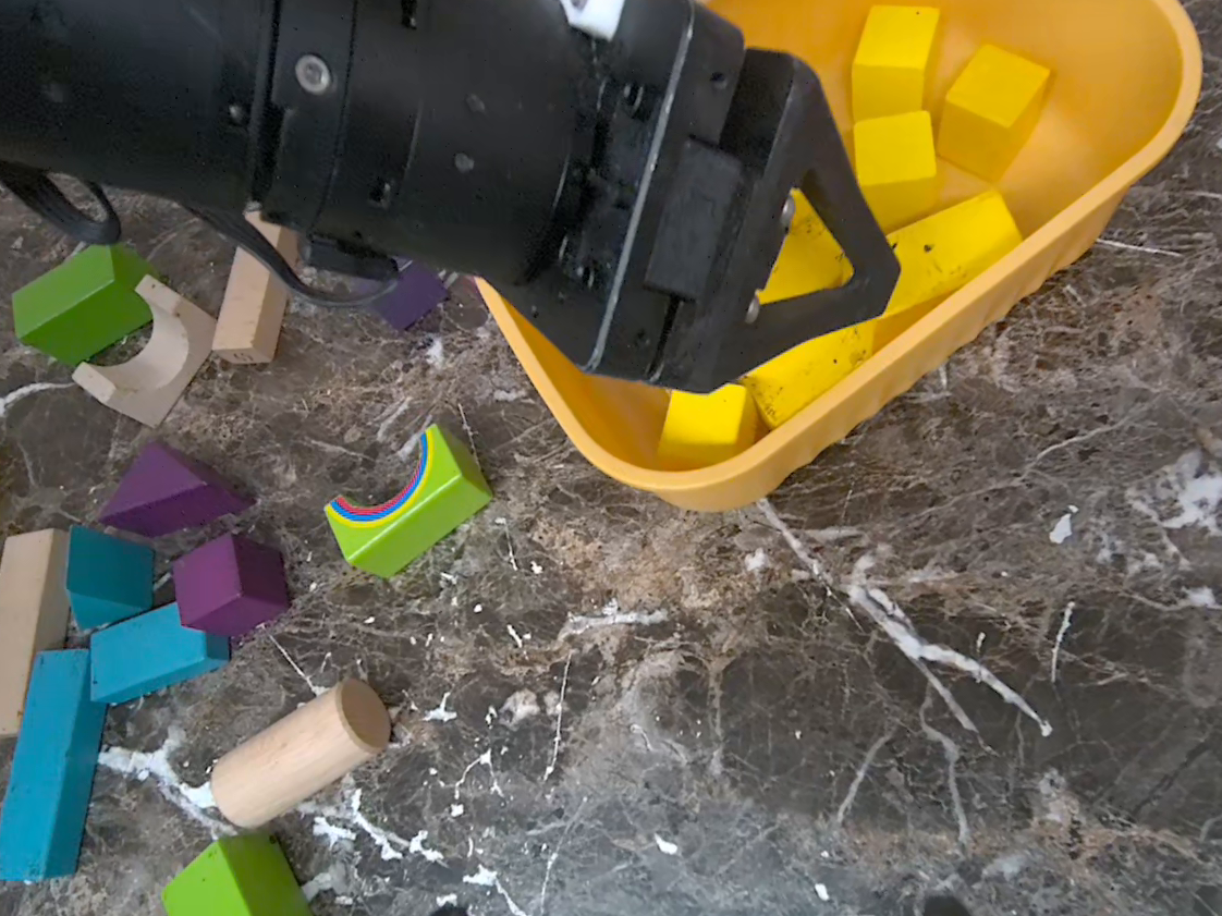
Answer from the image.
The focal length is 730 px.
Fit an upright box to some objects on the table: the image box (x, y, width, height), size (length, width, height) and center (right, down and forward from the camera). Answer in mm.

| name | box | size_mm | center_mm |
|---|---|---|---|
| wooden cylinder | [211, 680, 179, 148] | [63, 27, 31] | [-118, 113, 297] |
| green block | [326, 425, 165, 152] | [61, 30, 29] | [-81, 22, 323] |
| purple block | [172, 534, 118, 104] | [33, 31, 30] | [-161, 57, 336] |

